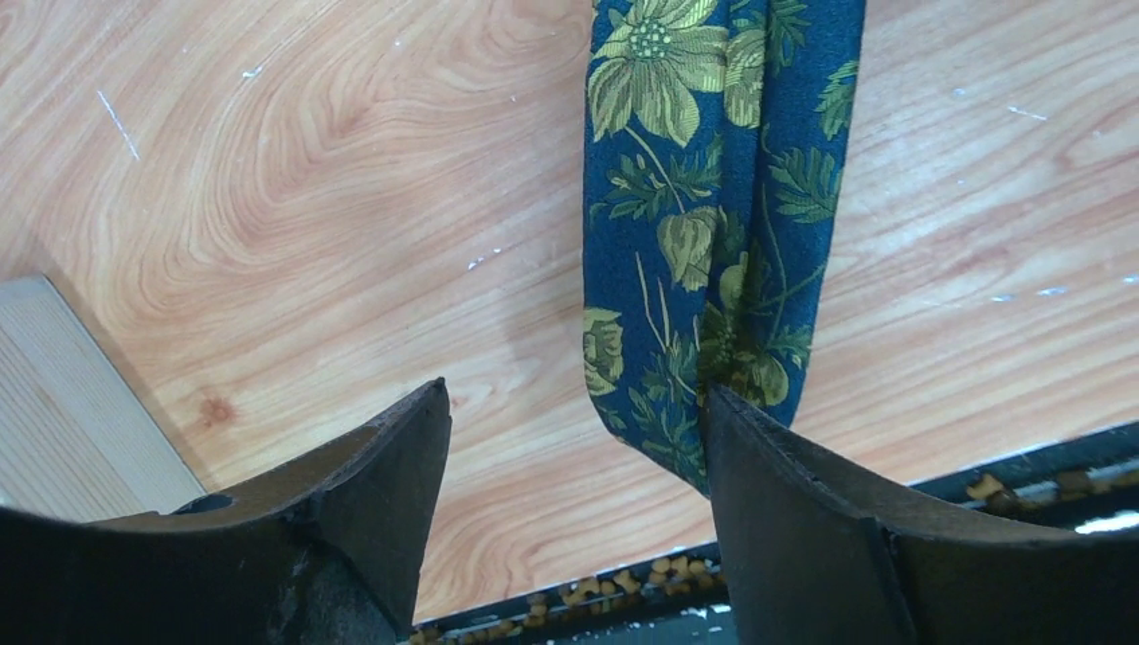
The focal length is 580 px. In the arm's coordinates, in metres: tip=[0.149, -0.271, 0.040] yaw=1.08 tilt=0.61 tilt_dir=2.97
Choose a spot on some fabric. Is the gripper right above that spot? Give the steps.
Fabric: at (721, 74)
Going straight down, the gripper lands at: (596, 354)
Offset right in the picture: about 0.031 m
Offset up in the picture: about 0.076 m
Picture right, in the arm's axes = (cos(yaw), sin(yaw)) = (cos(1.08), sin(1.08)) = (0.471, 0.882)
Picture up, in the arm's axes = (-sin(yaw), cos(yaw)) = (-0.882, 0.471)
Move = offset right * picture right + offset up * picture up = 0.031 * (0.471, 0.882) + 0.076 * (-0.882, 0.471) = (-0.052, 0.063) m
New position = tip + move = (0.149, -0.271) + (-0.052, 0.063) = (0.097, -0.208) m
Distance to move = sqrt((-0.052)^2 + 0.063^2) = 0.082 m
Lined up (within 0.02 m)? 0.082 >= 0.02, so no
